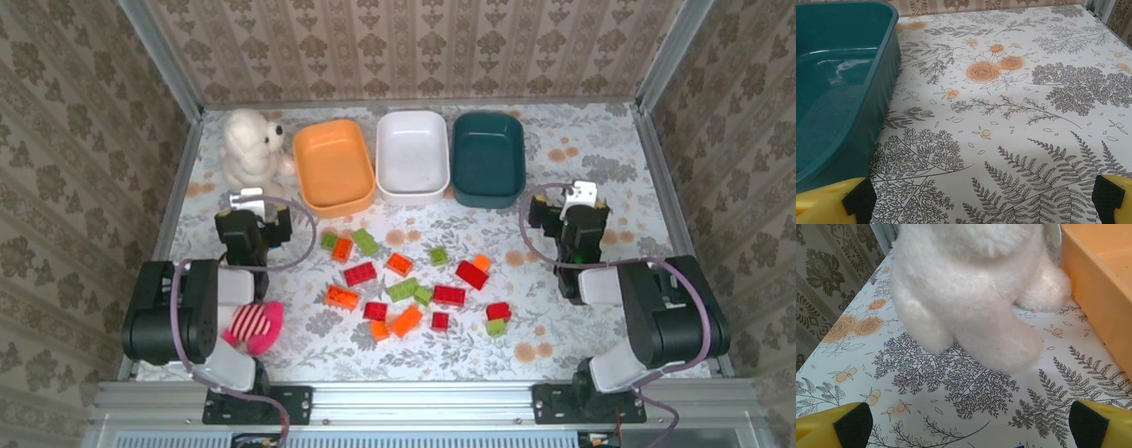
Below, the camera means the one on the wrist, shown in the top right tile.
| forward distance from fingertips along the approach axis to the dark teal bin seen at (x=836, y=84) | 17.4 cm |
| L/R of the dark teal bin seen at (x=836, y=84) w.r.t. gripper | Left |
